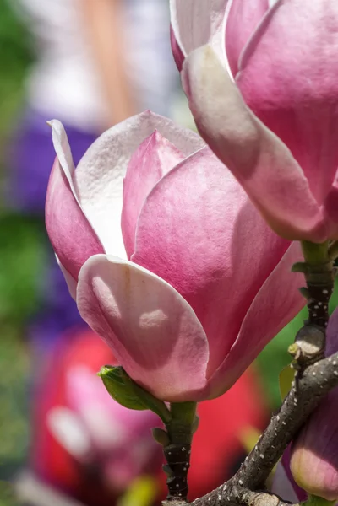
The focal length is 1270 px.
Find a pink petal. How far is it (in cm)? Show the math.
Position in the image: (208, 246)
Edges: (182, 162), (247, 364)
Size in pixels = sqrt((247 - 182)^2 + (364 - 162)^2) = 212 px
Real size: about 6.0 cm
Depth = focal length * real size / size in pixels = 1270 * 6.0 / 212 = 35.9 cm
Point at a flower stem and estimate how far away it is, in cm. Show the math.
Position in the image: (179, 449)
Edges: (175, 500), (183, 402)
Size in pixels = sqrt((183 - 175)^2 + (500 - 402)^2) = 98 px
Real size: about 3.0 cm
Depth = focal length * real size / size in pixels = 1270 * 3.0 / 98 = 38.9 cm
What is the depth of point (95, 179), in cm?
41.4
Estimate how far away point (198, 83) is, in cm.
32.1
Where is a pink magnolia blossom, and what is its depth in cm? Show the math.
Position in the image: (167, 256)
Edges: (58, 122), (241, 373)
Size in pixels = sqrt((241 - 58)^2 + (373 - 122)^2) = 311 px
Real size: about 8.9 cm
Depth = focal length * real size / size in pixels = 1270 * 8.9 / 311 = 36.3 cm
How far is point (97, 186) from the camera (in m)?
0.415
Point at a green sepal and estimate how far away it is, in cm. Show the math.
Position in the image: (131, 392)
Edges: (100, 371), (170, 419)
Size in pixels = sqrt((170 - 100)^2 + (419 - 371)^2) = 85 px
Real size: about 2.6 cm
Depth = focal length * real size / size in pixels = 1270 * 2.6 / 85 = 38.8 cm
